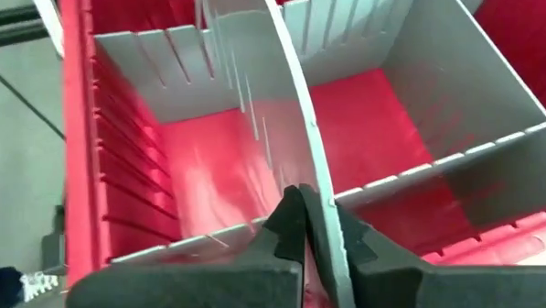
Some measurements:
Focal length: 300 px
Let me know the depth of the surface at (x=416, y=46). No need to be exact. approx. 32 centimeters
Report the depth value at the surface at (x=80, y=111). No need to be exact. approx. 19 centimeters
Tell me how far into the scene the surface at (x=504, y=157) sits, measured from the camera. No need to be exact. approx. 24 centimeters
